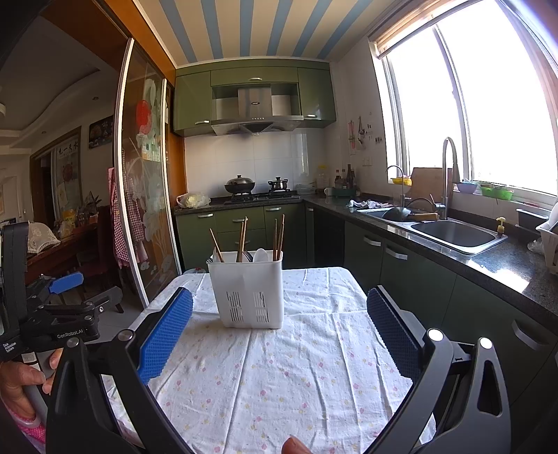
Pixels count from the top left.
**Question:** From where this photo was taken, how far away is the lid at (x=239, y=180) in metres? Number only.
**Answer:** 2.132

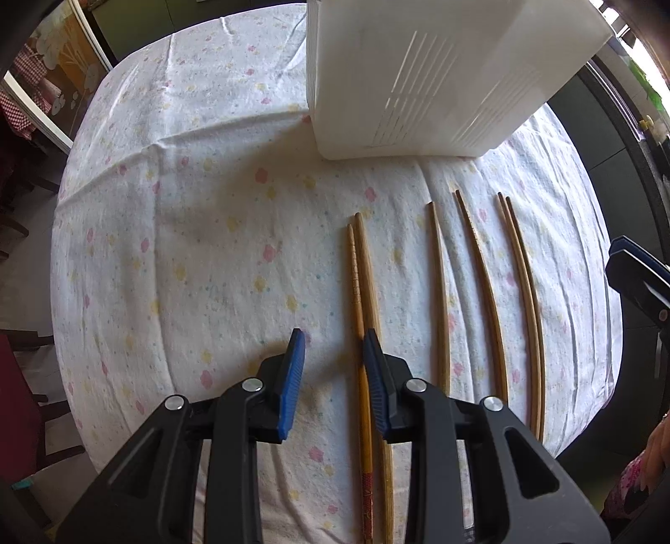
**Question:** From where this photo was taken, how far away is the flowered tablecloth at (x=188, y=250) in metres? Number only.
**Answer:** 0.132

